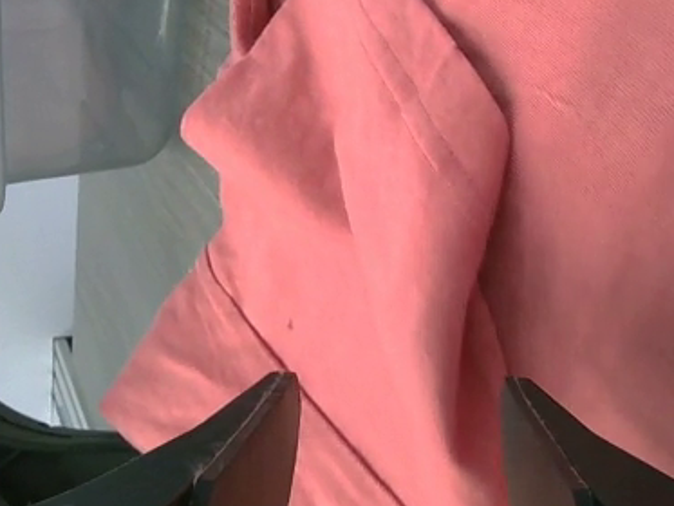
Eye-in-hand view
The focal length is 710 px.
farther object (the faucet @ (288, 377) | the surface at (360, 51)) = Not in frame.
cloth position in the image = (407, 284)
